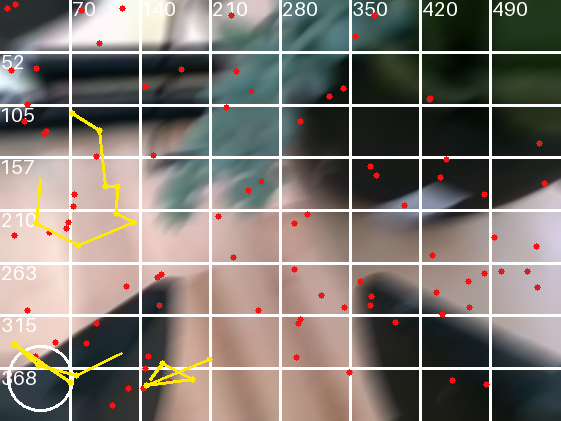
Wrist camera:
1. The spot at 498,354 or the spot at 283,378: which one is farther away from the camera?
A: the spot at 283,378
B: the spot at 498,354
A: the spot at 283,378
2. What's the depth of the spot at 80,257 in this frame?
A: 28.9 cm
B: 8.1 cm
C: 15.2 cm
A: 28.9 cm
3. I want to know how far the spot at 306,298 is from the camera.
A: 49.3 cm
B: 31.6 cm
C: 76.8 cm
B: 31.6 cm
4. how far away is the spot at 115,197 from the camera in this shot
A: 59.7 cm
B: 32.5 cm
B: 32.5 cm
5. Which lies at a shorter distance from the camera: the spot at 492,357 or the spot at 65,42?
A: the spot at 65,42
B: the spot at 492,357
B: the spot at 492,357
